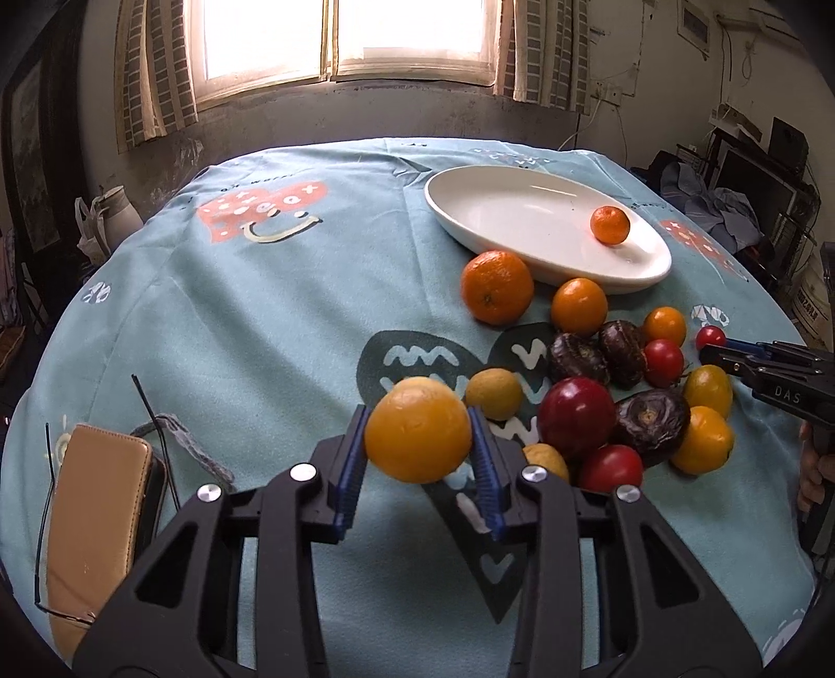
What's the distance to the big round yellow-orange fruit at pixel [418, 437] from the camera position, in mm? roughly 92 mm
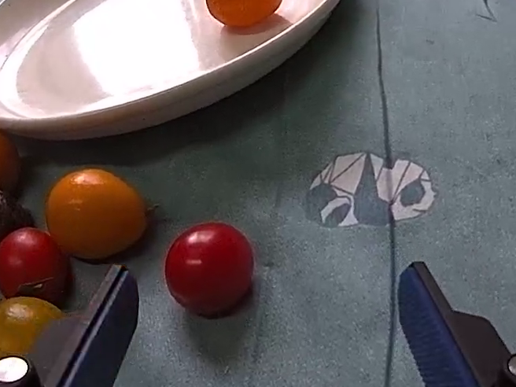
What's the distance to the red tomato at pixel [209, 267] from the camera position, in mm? roughly 144 mm
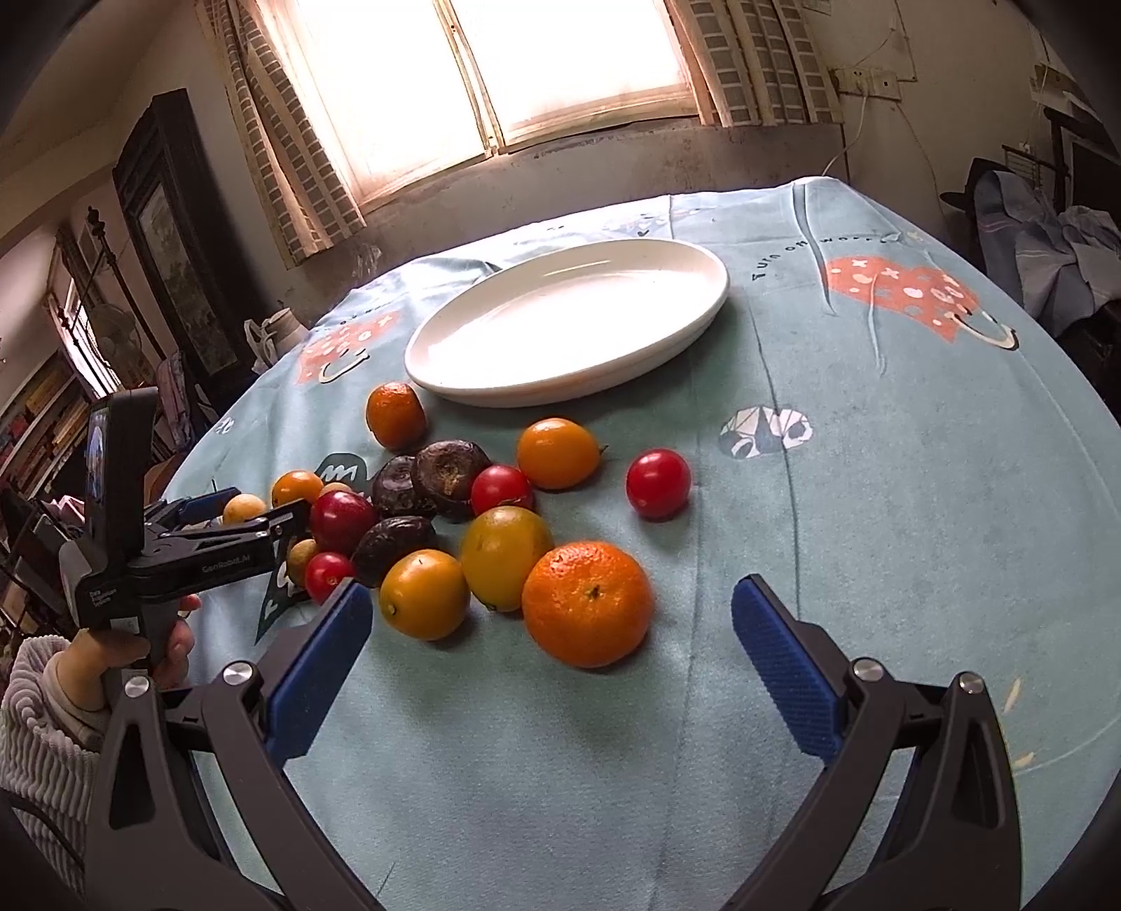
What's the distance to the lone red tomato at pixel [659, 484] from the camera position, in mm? roughly 172 mm
